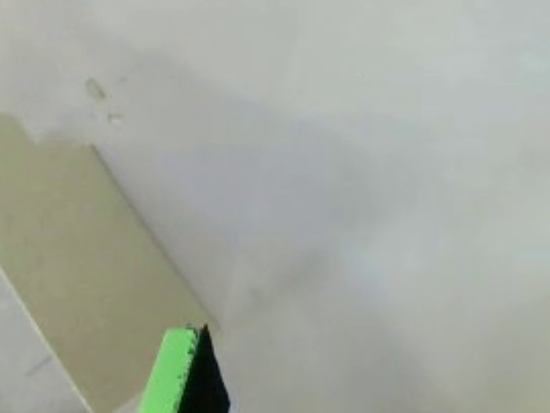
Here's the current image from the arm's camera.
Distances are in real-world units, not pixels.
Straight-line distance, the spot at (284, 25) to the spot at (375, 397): 13.4 cm.
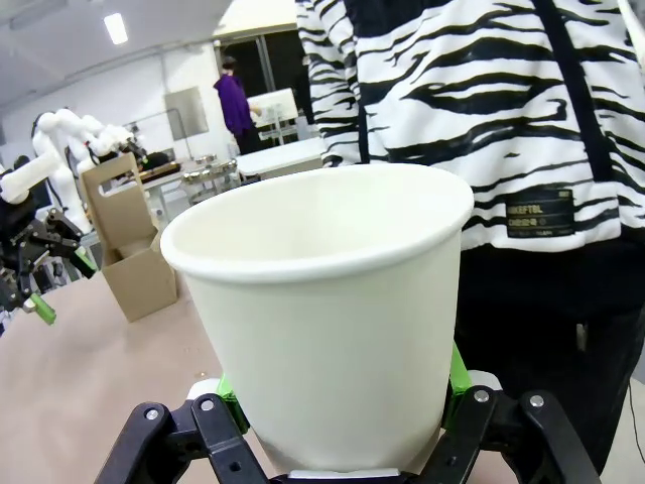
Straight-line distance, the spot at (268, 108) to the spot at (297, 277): 509.2 cm.
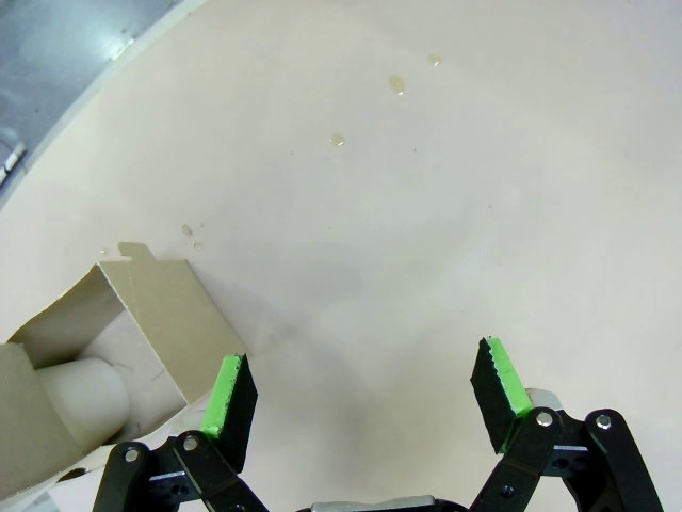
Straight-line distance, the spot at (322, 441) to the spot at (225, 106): 25.2 cm.
